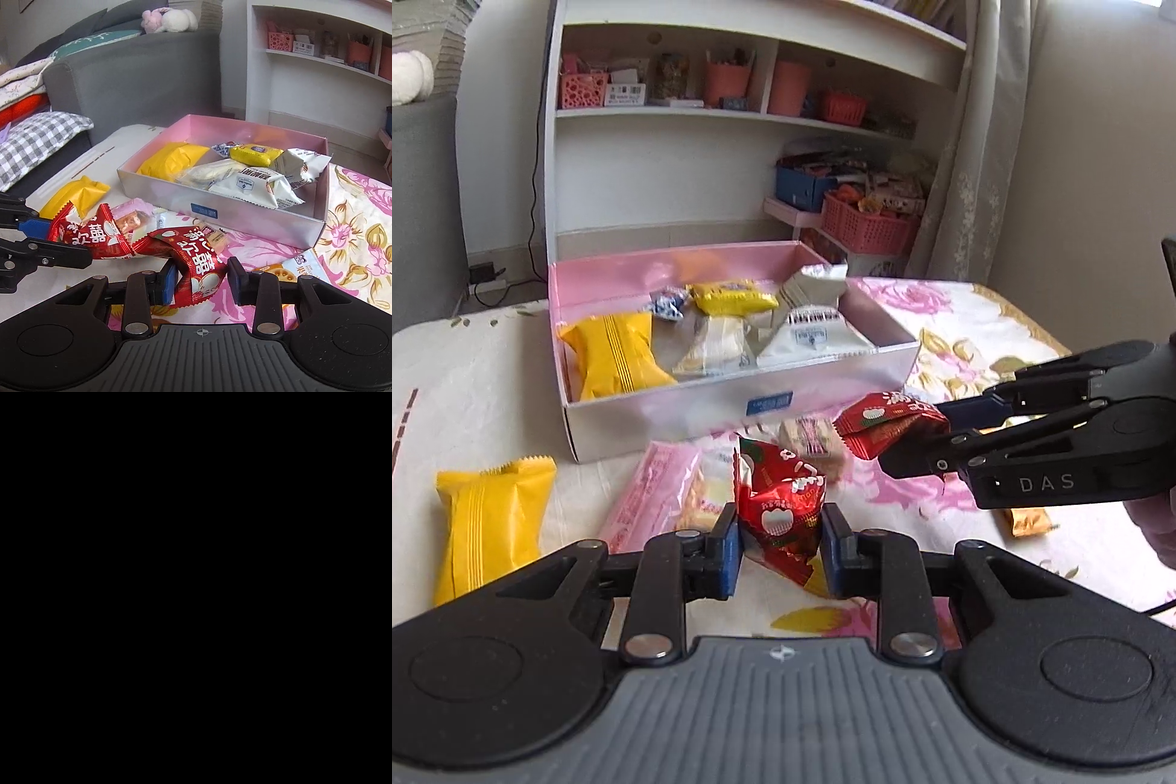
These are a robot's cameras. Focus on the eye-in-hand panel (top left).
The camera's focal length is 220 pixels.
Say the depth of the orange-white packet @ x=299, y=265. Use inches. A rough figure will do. It's about 7 in away.
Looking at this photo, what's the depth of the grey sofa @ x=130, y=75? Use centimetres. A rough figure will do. It's 55 cm away.
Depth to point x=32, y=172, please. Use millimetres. Estimated at 371 mm.
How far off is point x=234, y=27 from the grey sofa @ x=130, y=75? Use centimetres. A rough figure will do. It's about 68 cm.
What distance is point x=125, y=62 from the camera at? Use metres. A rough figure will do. It's roughly 0.52 m from the lens.
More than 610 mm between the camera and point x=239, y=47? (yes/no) yes
